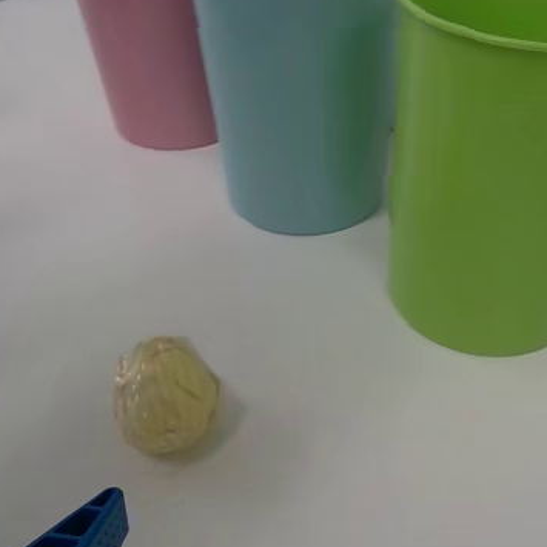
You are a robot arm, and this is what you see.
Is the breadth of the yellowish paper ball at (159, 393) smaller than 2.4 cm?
no
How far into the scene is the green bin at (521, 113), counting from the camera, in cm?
30.2 cm
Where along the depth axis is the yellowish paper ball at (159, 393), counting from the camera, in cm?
34.5 cm
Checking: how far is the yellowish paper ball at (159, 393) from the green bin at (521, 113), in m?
0.246 m
